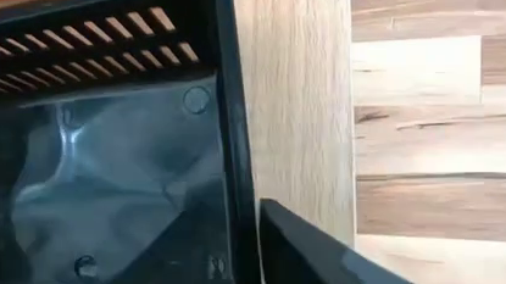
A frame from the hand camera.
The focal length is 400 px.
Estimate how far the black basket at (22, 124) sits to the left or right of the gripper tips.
8.9 cm to the left, roughly.
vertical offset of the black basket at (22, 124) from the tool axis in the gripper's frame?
Shift 0.3 cm up to line up.
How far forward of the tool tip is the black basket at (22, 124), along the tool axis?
Estimated 7.5 cm.
